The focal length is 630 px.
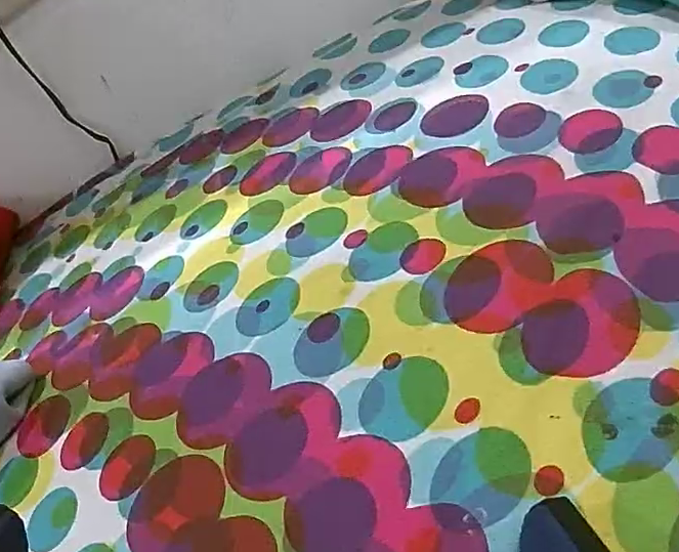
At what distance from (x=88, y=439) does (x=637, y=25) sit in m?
0.269

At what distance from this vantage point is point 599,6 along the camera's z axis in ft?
0.825

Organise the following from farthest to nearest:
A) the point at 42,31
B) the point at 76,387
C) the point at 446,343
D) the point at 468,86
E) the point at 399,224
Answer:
the point at 42,31, the point at 468,86, the point at 76,387, the point at 399,224, the point at 446,343

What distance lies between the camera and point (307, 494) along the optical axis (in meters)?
0.150

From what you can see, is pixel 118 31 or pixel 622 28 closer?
pixel 622 28

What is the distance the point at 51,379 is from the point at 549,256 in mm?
198

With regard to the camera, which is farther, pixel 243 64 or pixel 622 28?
pixel 243 64

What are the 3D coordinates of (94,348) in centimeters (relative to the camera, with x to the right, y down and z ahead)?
(-9.9, 2.9, 24.2)

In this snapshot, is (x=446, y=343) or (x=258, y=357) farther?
(x=258, y=357)

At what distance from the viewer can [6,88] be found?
0.326 m

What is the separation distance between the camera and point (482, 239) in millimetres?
185

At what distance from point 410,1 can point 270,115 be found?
117 mm

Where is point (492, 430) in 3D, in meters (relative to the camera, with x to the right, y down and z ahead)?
(0.036, 0.035, 0.139)

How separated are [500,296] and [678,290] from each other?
4.8 cm

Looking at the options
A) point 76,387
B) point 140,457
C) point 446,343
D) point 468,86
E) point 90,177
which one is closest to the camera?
point 446,343

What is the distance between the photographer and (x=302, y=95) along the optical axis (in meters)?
0.315

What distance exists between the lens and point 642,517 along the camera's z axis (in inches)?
4.27

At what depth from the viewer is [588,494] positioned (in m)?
0.117

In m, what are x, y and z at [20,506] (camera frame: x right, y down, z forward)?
(-0.113, 0.082, 0.195)

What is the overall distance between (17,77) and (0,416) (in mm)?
211

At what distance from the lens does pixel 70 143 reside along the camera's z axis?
1.170ft

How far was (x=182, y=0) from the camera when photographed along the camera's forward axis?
12.69 inches
